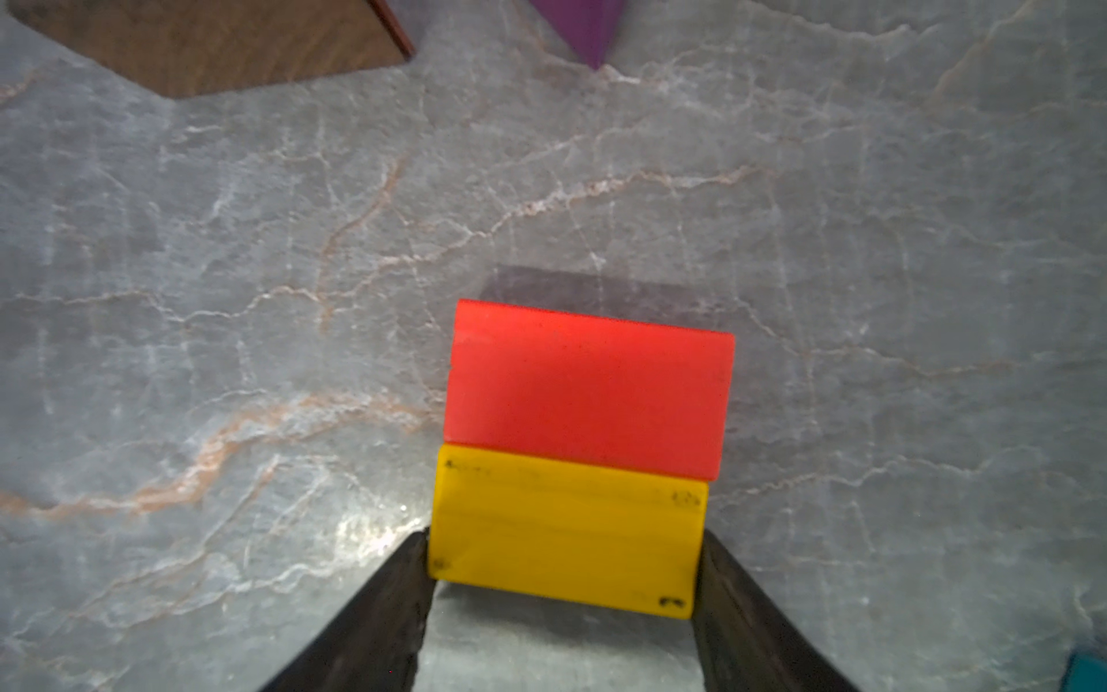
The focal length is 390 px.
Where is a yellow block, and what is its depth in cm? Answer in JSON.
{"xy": [567, 527], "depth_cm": 8.2}
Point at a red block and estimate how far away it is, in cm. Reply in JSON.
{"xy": [591, 388], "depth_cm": 8.0}
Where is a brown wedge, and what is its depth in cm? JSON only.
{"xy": [210, 40], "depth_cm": 8.4}
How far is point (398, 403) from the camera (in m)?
0.099
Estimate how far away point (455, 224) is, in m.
0.097
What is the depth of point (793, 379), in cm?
9.4
